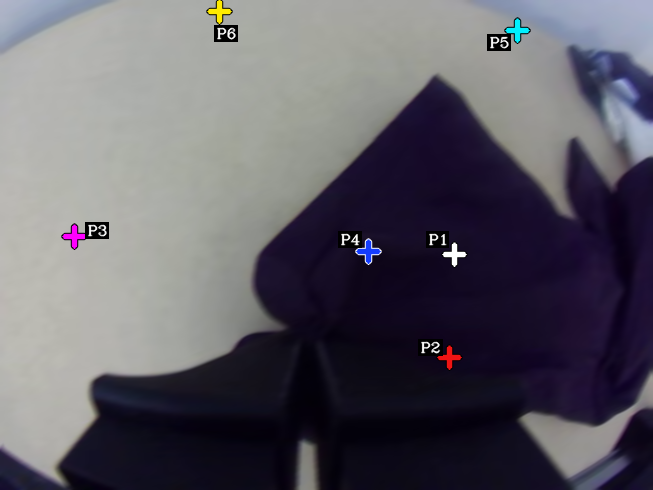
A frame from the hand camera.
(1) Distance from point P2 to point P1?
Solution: Roughly 7.2 cm.
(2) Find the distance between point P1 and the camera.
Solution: Its depth is about 20.5 cm.
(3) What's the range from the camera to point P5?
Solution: Depth: 32.5 cm.
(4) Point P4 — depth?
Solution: Looks like 18.8 cm.
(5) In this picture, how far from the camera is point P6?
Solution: Around 22.8 cm.
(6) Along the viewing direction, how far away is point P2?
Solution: I'd estimate 19.8 cm.
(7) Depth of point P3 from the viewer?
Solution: That's 16.5 cm.
